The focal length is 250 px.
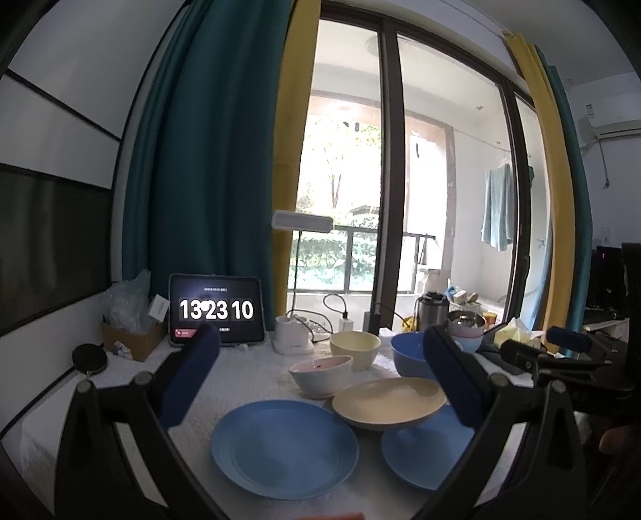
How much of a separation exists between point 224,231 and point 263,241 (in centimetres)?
11.6

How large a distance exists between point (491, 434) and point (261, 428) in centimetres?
35.3

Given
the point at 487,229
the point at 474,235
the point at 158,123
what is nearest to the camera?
the point at 158,123

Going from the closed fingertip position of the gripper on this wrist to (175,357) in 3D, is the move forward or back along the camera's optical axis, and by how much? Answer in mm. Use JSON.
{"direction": "back", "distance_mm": 52}

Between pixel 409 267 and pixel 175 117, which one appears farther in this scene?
pixel 409 267

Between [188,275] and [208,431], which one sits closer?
[208,431]

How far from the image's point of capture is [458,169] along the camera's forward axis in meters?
2.242

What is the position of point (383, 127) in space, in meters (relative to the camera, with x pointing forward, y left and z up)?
(0.802, -0.241, 0.487)

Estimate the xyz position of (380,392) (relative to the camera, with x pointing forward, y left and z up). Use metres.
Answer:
(0.425, -0.122, -0.267)

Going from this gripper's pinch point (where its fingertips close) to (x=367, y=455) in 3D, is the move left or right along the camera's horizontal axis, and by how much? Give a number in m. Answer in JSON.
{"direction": "right", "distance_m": 0.069}

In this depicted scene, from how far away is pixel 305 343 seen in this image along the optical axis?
2.040ft

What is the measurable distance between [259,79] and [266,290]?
593mm

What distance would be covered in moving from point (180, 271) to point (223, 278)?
134mm

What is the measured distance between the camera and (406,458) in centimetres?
23.3

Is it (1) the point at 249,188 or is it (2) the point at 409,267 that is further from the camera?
(2) the point at 409,267

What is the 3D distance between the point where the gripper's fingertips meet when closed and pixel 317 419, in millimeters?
291

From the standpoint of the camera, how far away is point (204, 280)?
22.83 inches

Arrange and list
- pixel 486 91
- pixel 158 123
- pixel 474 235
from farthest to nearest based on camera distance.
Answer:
pixel 474 235, pixel 486 91, pixel 158 123

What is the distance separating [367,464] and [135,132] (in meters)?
0.854

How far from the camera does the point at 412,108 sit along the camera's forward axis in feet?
6.525

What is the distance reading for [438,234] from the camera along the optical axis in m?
2.381

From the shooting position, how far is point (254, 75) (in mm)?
531

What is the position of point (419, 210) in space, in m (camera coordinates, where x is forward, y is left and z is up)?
(2.351, -1.037, 0.491)

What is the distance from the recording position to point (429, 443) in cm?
26.1

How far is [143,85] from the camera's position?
42.1 cm

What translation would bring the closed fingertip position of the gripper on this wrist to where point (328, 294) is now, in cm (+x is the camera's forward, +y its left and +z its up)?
(211.6, -9.0, -30.1)

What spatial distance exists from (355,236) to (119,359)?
208.7cm
